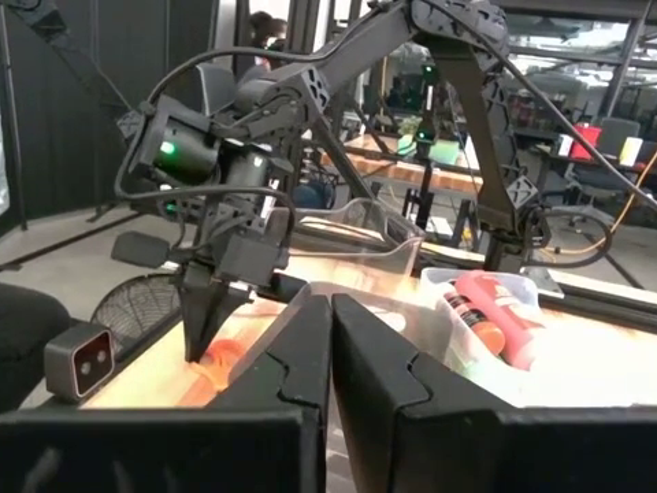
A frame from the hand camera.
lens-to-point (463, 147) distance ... 5.9 ft
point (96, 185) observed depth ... 10.0 ft
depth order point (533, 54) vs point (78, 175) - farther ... Point (533, 54)
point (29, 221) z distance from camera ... 8.6 ft
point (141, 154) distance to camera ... 1.2 ft
